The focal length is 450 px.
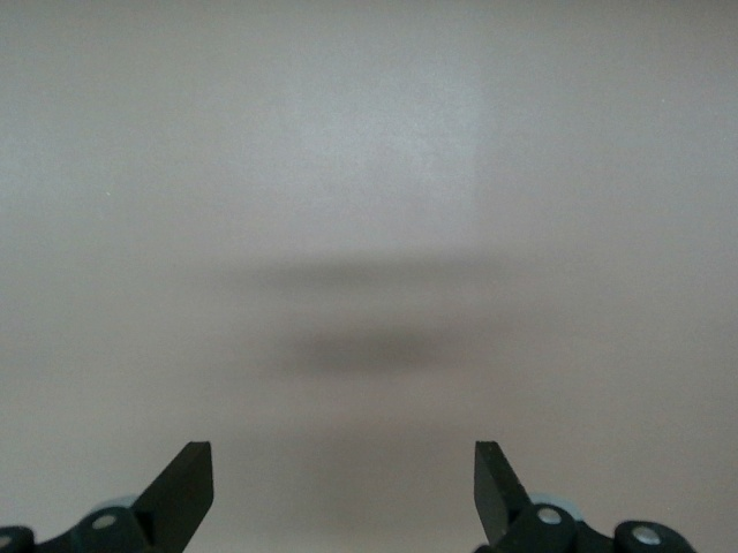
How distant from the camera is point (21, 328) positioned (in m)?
0.493

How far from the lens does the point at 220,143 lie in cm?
45.3

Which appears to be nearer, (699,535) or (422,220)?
(422,220)

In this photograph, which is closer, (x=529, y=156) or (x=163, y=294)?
(x=529, y=156)

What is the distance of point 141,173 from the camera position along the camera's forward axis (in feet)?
1.508

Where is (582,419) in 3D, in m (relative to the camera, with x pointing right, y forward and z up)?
(0.236, 0.499, -0.156)

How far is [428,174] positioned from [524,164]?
0.097 metres

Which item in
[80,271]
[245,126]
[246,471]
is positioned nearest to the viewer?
[245,126]

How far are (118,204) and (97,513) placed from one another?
0.436 meters

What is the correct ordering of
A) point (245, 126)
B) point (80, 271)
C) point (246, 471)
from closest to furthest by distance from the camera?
point (245, 126)
point (80, 271)
point (246, 471)

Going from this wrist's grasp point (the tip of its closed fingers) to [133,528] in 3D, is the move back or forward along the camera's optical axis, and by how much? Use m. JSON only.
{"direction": "back", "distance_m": 0.064}

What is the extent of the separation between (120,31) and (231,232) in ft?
0.723

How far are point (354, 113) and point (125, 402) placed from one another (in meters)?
0.410

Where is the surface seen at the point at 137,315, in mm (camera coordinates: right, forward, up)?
(-258, 488, -37)

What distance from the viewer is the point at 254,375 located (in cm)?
49.7

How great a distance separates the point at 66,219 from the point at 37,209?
3.1 cm

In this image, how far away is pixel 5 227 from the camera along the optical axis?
18.58 inches

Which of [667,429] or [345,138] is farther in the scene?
[667,429]

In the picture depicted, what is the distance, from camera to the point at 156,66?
440mm

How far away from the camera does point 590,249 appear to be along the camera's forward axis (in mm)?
465

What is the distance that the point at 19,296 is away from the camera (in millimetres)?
486

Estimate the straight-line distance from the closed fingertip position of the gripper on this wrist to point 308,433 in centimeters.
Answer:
36.7

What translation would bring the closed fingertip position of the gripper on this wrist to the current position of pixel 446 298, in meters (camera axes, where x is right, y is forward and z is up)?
(0.089, 0.313, 0.044)

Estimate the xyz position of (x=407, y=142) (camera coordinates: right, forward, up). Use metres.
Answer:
(0.035, 0.450, 0.140)

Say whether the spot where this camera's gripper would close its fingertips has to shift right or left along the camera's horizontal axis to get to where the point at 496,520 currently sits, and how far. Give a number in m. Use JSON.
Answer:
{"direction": "right", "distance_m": 0.044}

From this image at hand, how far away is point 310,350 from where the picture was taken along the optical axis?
0.491 meters

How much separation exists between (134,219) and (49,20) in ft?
0.668
